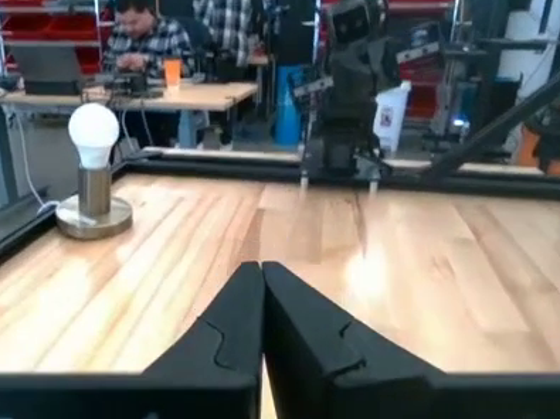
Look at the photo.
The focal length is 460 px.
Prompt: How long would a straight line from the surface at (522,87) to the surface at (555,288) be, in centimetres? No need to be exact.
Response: 369 cm

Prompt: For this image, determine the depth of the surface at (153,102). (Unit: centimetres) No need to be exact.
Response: 196 cm

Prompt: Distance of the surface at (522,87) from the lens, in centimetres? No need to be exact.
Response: 369 cm

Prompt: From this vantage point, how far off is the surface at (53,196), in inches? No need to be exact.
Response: 106 in

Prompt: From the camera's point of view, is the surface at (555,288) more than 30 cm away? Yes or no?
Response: yes

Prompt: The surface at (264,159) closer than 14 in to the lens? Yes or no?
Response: no

